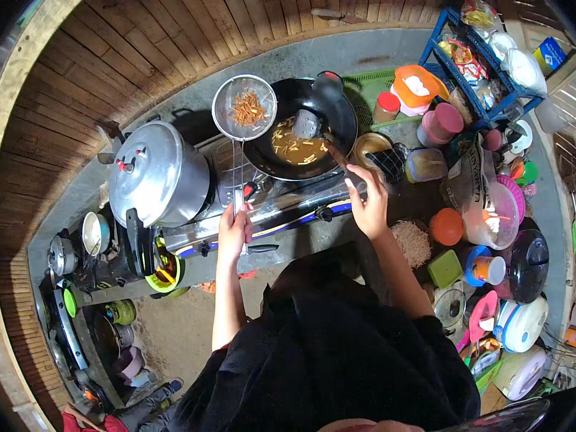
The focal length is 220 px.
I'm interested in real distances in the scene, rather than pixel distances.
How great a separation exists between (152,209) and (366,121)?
0.766 metres

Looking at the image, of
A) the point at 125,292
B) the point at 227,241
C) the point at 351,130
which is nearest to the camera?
the point at 227,241

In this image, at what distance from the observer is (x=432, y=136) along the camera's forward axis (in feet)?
2.063

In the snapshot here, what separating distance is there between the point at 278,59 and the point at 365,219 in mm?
577

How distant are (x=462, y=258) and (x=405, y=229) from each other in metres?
0.244

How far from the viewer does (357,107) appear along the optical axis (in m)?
0.748

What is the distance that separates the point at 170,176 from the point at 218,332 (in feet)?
1.196

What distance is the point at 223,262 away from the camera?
38.5 cm

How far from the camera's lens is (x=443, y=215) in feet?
2.009

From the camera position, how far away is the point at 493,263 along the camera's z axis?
16.69 inches

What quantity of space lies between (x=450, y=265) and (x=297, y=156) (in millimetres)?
609

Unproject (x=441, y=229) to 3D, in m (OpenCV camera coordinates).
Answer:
(0.510, 0.038, 0.603)

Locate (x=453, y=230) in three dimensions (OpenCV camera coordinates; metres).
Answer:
(0.556, 0.041, 0.588)

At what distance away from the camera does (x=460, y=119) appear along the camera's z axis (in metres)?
0.518

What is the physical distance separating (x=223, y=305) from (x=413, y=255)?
0.601 m

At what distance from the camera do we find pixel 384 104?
64.7 cm

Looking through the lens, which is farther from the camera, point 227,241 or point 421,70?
point 421,70

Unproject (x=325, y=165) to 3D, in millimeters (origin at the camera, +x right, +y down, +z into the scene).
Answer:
(109, -150, 638)

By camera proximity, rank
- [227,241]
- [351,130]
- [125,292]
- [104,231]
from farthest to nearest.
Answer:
[125,292] → [104,231] → [351,130] → [227,241]

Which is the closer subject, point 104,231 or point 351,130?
point 351,130

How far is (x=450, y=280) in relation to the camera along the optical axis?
1.853ft

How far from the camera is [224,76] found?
1.934ft
